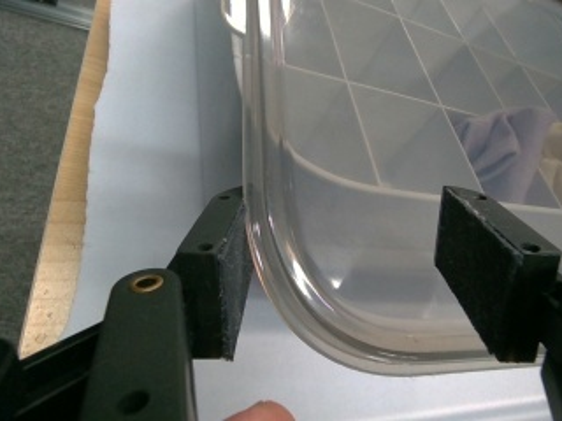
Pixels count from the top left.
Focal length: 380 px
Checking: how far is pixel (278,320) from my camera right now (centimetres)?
Pixel (278,320) sits 16.7 cm from the camera.
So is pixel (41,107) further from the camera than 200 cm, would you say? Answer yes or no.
No.
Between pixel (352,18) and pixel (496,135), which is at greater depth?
Comparing pixel (352,18) with pixel (496,135), the object at greater depth is pixel (352,18).
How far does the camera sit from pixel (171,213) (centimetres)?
Measured from the camera, pixel (171,213) is 17.5 cm away.
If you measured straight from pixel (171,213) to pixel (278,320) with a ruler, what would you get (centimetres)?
The Euclidean distance from pixel (171,213) to pixel (278,320) measures 6.7 cm.
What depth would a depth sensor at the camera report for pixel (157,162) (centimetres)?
The distance from the camera to pixel (157,162) comes out to 18.6 cm.
